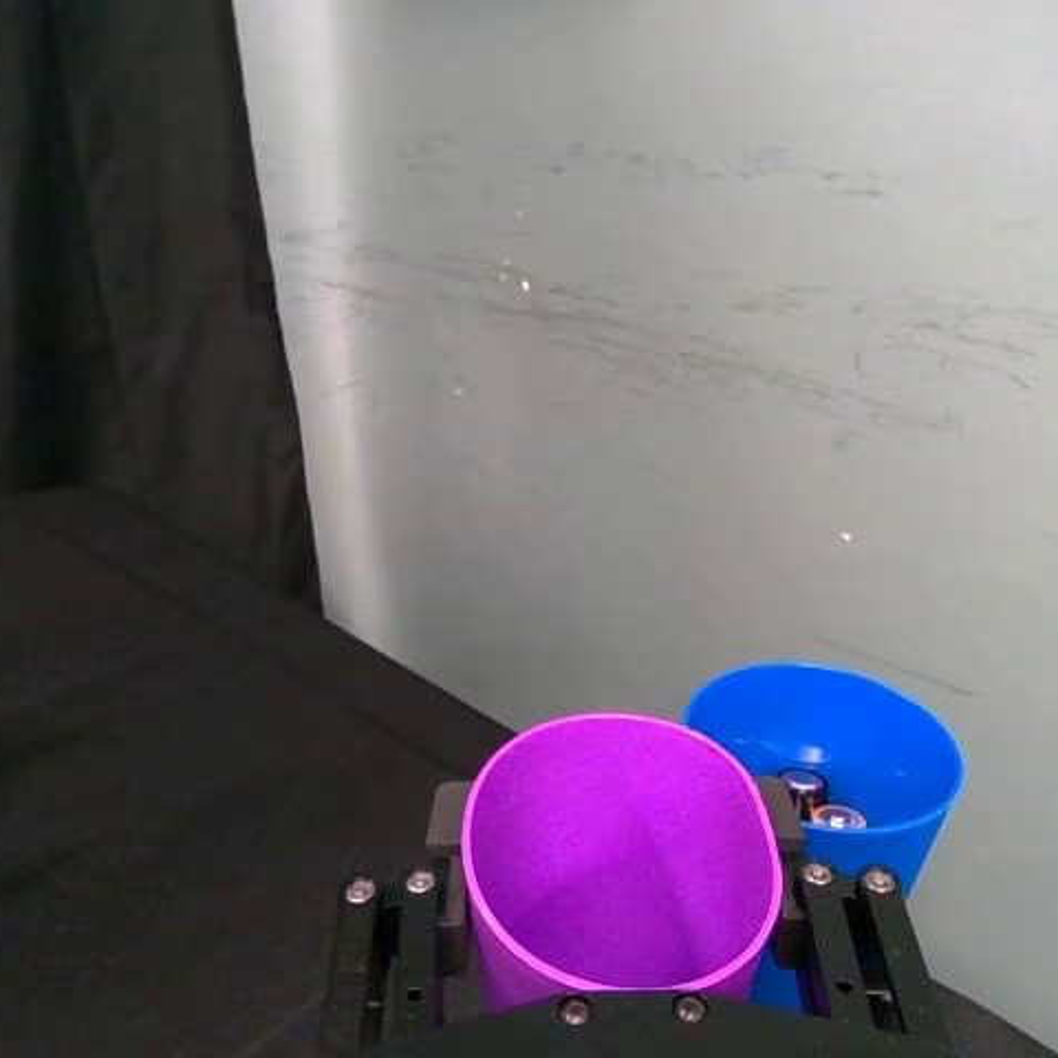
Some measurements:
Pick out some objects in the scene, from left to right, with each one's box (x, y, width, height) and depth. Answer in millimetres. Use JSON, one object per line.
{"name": "blue cup", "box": [685, 663, 278, 347], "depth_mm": 222}
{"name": "battery", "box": [780, 769, 47, 51], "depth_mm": 224}
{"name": "battery", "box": [811, 805, 55, 24], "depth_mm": 212}

